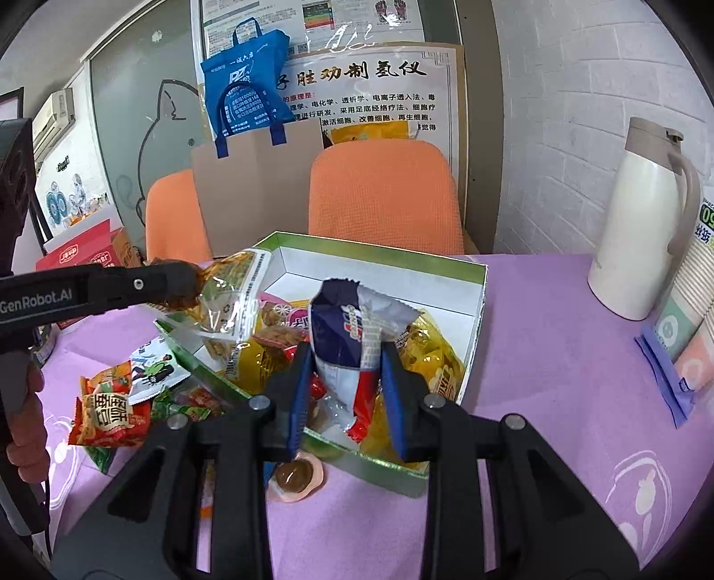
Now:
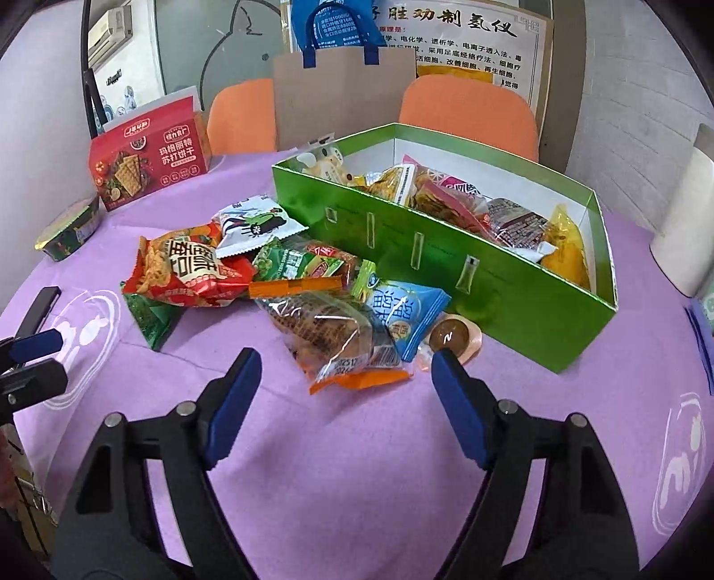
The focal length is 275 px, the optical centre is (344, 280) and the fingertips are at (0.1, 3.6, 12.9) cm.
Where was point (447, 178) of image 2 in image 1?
[295, 311]
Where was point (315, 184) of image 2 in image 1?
[179, 348]
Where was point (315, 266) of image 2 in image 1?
[188, 418]
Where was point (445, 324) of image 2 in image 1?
[287, 467]
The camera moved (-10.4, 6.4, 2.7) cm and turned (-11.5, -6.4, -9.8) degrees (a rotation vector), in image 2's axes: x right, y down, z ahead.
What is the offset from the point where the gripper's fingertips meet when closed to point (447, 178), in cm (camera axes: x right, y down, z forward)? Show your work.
Same point in image 1: (295, 311)
Lens distortion: too large to triangulate
Estimated depth ≈ 20.2 cm
Right of the camera ≈ 8.4 cm
Down from the camera ≈ -8.3 cm
From the fingertips = (right, down, depth) - fingertips = (8.4, -8.3, 20.2) - (0.1, 3.6, 12.9) = (8.3, -11.9, 7.3) cm
Would closing now pinch that exact spot? no
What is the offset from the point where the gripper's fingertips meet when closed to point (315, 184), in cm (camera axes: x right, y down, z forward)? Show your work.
Same point in image 1: (179, 348)
Lens distortion: too large to triangulate
Estimated depth ≈ 19.7 cm
Right of the camera ≈ -2.2 cm
Down from the camera ≈ -7.2 cm
From the fingertips = (right, down, depth) - fingertips = (-2.2, -7.2, 19.7) - (0.1, 3.6, 12.9) = (-2.3, -10.8, 6.8) cm
Would closing now pinch that exact spot? no
